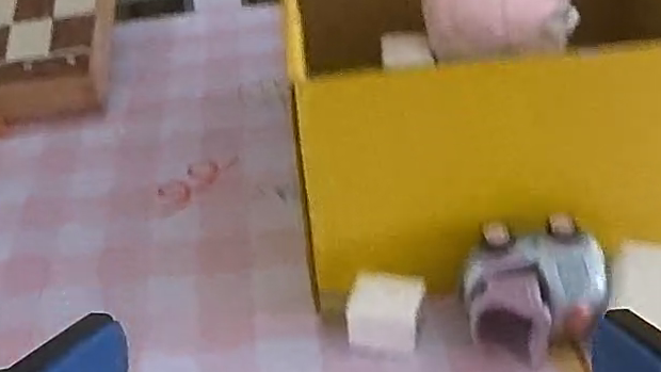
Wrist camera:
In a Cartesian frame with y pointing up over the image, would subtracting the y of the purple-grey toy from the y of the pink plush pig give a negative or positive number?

positive

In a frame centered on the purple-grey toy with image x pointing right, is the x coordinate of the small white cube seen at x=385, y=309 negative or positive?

negative

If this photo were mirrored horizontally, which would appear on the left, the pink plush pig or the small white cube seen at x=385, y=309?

the pink plush pig

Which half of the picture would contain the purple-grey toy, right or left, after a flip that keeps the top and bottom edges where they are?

left

